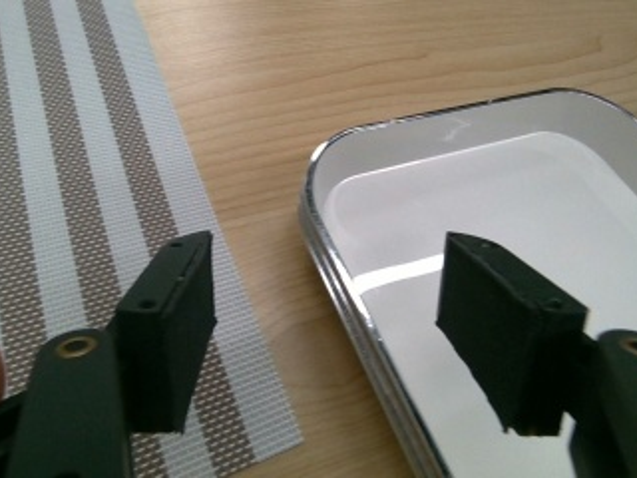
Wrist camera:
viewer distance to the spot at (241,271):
146mm.
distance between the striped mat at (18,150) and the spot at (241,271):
94mm.
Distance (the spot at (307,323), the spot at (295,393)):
23mm.
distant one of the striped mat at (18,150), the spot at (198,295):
The striped mat at (18,150).
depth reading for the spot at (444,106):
217mm.
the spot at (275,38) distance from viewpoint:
215mm.
